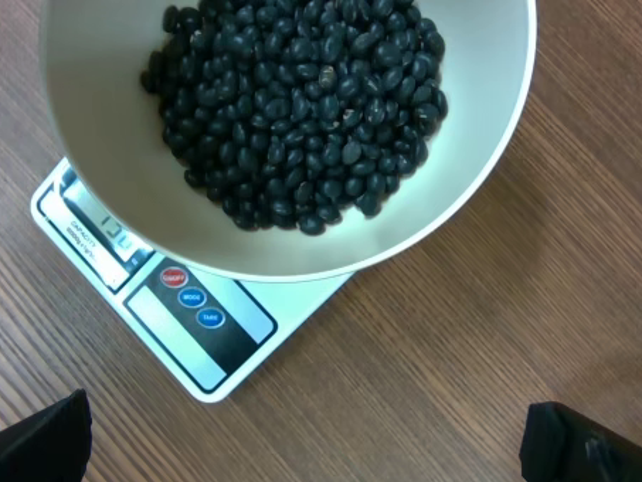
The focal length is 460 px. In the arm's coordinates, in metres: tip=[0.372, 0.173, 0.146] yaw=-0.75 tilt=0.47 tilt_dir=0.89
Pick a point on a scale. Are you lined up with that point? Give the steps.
Scale: at (213, 321)
Where the gripper would land: (325, 328)
Offset right in the picture ≈ -0.056 m
Offset up in the picture ≈ 0.006 m
Picture right, in the arm's axes = (cos(yaw), sin(yaw)) = (cos(-0.75), sin(-0.75)) = (0.732, -0.682)
Picture up, in the arm's axes = (-sin(yaw), cos(yaw)) = (0.682, 0.732)
Move = offset right × picture right + offset up × picture up = -0.056 × (0.732, -0.682) + 0.006 × (0.682, 0.732) = (-0.037, 0.043) m
Target = tip + move = (0.372, 0.173) + (-0.037, 0.043) = (0.335, 0.216) m
Distance to move = √((-0.037)² + 0.043²) = 0.057 m
Lined up (within 0.02 m)? 0.057 ≥ 0.02, so no
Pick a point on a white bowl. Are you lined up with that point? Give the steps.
White bowl: at (102, 34)
Where the gripper would land: (325, 328)
Offset right in the picture ≈ -0.087 m
Offset up in the picture ≈ 0.124 m
Picture right, in the arm's axes = (cos(yaw), sin(yaw)) = (cos(-0.75), sin(-0.75)) = (0.732, -0.682)
Picture up, in the arm's axes = (-sin(yaw), cos(yaw)) = (0.682, 0.732)
Move = offset right × picture right + offset up × picture up = -0.087 × (0.732, -0.682) + 0.124 × (0.682, 0.732) = (0.021, 0.150) m
Target = tip + move = (0.372, 0.173) + (0.021, 0.150) = (0.393, 0.323) m
Distance to move = √(0.021² + 0.150²) = 0.151 m
Lined up (within 0.02 m)? 0.151 ≥ 0.02, so no
